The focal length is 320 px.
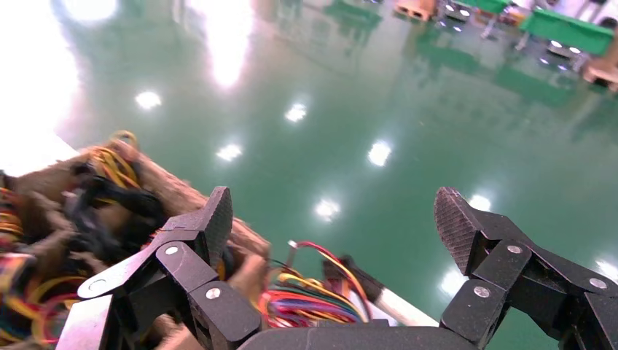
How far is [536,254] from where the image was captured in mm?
98

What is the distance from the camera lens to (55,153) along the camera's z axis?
68.3cm

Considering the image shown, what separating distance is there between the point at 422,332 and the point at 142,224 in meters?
0.38

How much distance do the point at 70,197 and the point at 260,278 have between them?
20.6 centimetres

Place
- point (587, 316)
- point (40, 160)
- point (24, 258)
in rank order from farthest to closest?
point (40, 160) > point (24, 258) > point (587, 316)

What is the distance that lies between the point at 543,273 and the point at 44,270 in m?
0.37

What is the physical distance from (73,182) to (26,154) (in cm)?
46.7

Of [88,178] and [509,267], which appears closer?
[509,267]

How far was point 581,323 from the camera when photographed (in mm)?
83

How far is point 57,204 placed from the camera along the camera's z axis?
33.2 cm

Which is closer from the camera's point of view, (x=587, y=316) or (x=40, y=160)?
(x=587, y=316)

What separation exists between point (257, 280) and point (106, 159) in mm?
215

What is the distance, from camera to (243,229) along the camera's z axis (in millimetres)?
340

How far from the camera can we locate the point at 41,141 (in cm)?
70.2

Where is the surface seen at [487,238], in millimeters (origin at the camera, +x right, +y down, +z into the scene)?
(59, 20, 106)

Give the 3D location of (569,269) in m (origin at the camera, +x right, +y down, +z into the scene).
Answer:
(0.075, 0.026, 0.092)

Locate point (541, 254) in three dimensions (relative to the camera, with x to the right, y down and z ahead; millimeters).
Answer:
(72, 23, 98)

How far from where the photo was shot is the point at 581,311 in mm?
83

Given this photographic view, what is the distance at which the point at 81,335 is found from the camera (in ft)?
0.23

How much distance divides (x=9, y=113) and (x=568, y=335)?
3.430ft

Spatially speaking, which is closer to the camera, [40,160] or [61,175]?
[61,175]

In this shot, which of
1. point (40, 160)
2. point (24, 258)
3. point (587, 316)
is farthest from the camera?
point (40, 160)

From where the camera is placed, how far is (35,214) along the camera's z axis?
315 millimetres
